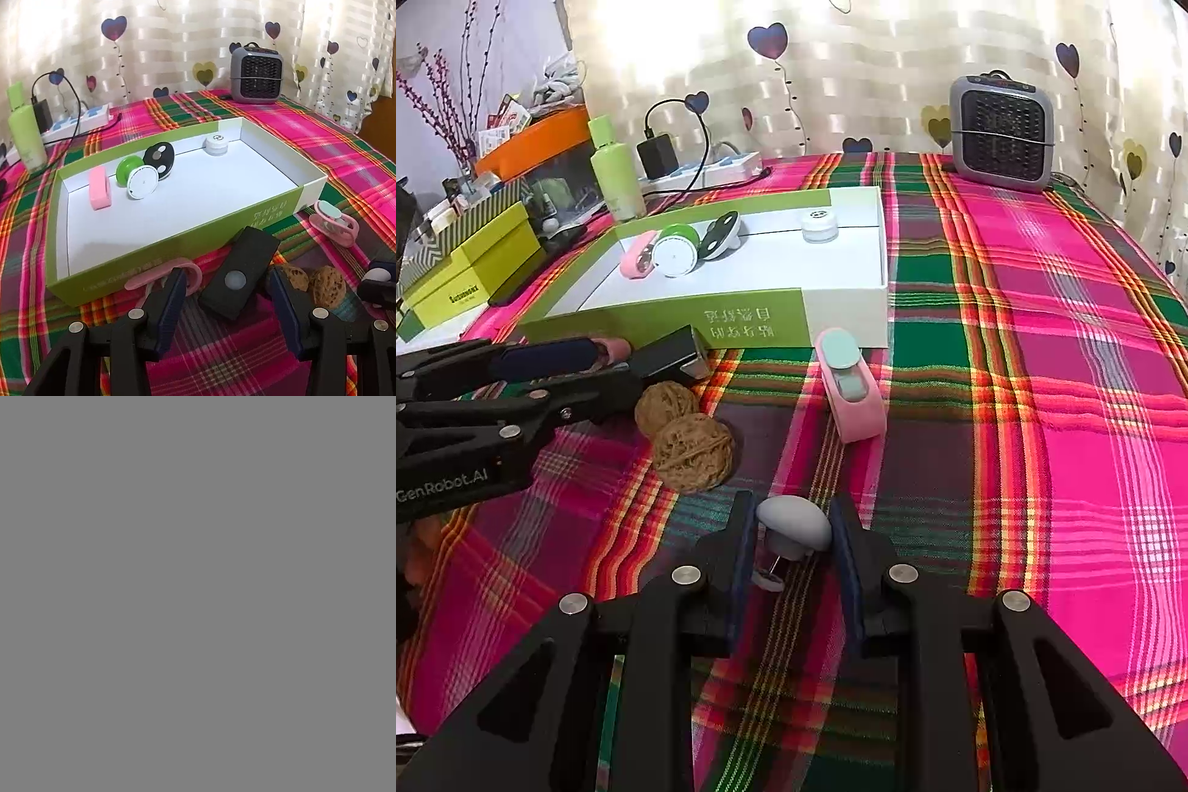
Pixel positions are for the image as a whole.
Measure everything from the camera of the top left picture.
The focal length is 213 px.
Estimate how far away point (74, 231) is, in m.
0.160
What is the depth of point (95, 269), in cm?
10.6
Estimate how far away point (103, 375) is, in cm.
9.0
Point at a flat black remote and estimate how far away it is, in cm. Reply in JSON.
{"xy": [241, 277], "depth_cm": 12.5}
